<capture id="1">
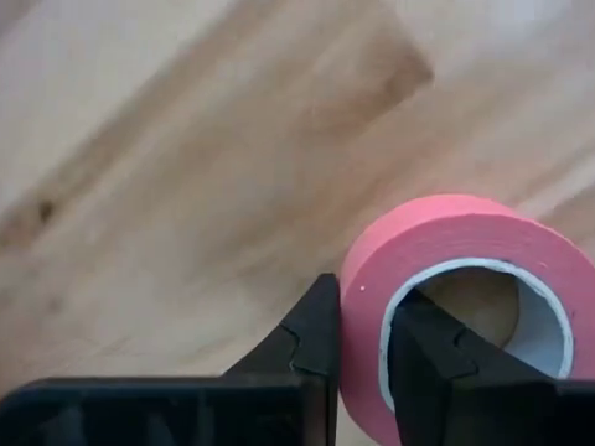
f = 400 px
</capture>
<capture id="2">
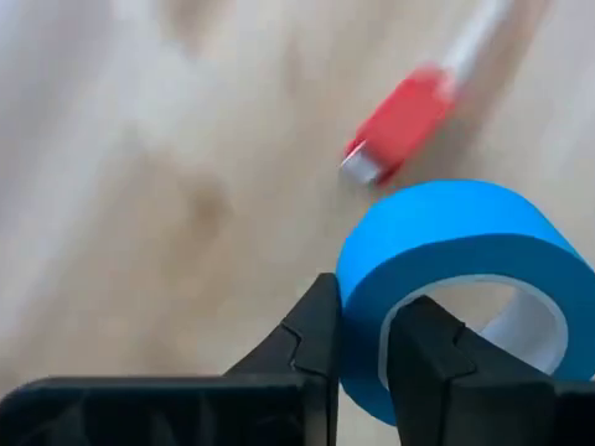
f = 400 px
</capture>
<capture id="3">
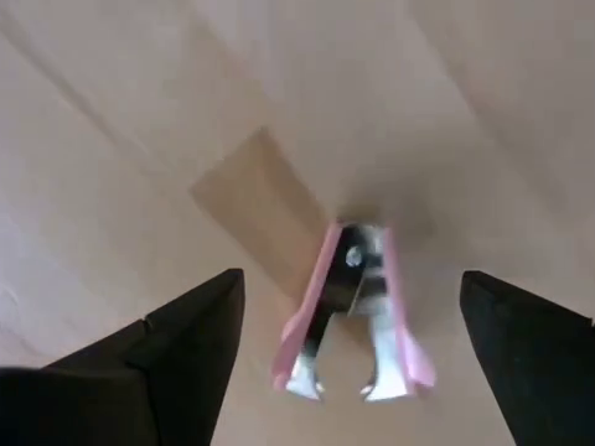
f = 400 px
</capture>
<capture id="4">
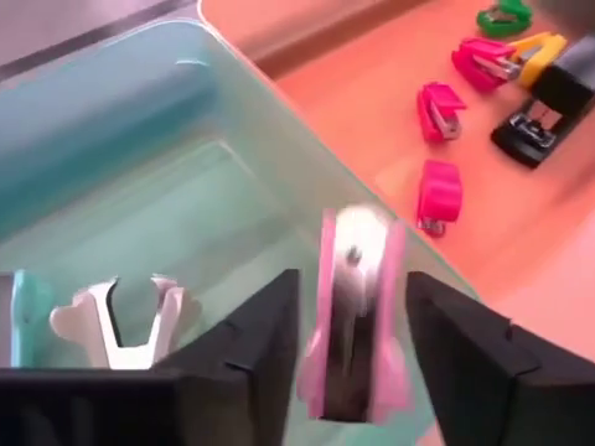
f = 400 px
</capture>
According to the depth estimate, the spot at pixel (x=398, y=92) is 25.5 centimeters from the camera.
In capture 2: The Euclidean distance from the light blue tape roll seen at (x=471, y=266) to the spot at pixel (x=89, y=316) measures 13.2 centimeters.
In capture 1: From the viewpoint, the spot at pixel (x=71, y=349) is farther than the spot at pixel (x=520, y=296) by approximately 2.7 centimeters.
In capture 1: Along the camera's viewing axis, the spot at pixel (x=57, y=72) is 10.1 centimeters out.
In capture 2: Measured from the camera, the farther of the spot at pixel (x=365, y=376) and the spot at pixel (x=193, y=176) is the spot at pixel (x=193, y=176).
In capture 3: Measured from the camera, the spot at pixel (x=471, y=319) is 9.9 centimeters away.
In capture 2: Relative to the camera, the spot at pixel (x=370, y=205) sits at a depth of 13.8 centimeters.
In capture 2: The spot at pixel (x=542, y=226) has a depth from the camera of 7.4 centimeters.
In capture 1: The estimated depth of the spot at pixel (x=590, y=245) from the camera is 9.1 centimeters.
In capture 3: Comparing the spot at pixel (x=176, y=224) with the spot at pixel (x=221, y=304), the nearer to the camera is the spot at pixel (x=221, y=304).
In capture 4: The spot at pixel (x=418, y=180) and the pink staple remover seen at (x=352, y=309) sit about 14.7 centimeters from each other.
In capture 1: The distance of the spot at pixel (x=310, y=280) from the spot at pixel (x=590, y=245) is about 6.8 centimeters.
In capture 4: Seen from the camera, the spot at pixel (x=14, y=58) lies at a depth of 26.8 centimeters.
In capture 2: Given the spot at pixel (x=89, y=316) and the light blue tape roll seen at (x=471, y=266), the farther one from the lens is the spot at pixel (x=89, y=316).
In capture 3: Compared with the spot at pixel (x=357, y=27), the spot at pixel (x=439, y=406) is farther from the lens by 4.0 centimeters.
